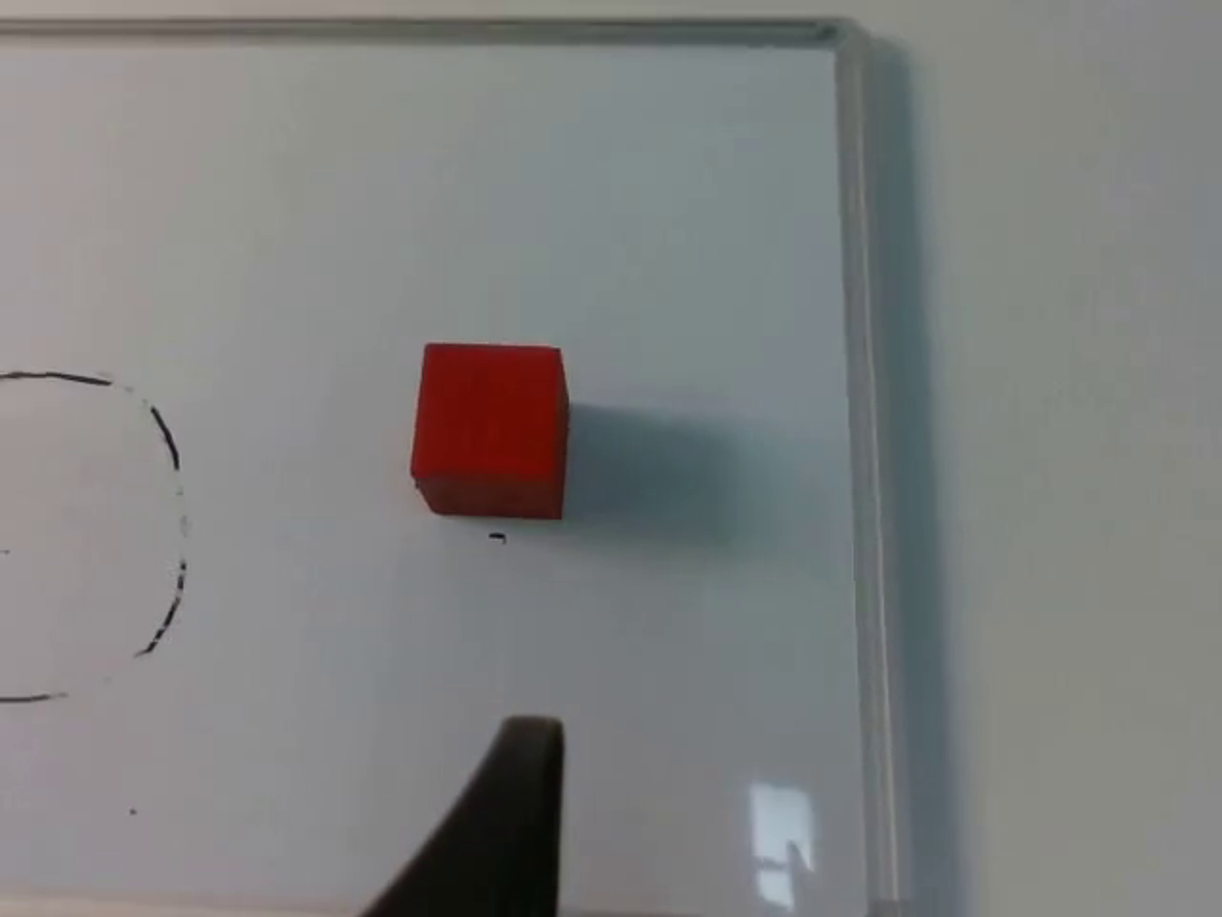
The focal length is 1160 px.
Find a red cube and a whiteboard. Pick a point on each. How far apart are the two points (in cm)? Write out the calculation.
Red cube: at (489, 447), depth: about 39.4 cm
Whiteboard: at (264, 660), depth: about 42.6 cm
Difference across the image: about 11.4 cm
Depth difference = 42.6 - 39.4 = 3.2 cm
Straight-line distance = sqrt(difference across the image^2 + depth difference^2) = sqrt(11.4^2 + 3.2^2) = 11.8 cm
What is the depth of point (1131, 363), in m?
0.46
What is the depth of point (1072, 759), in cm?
40.5
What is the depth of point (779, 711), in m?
0.41
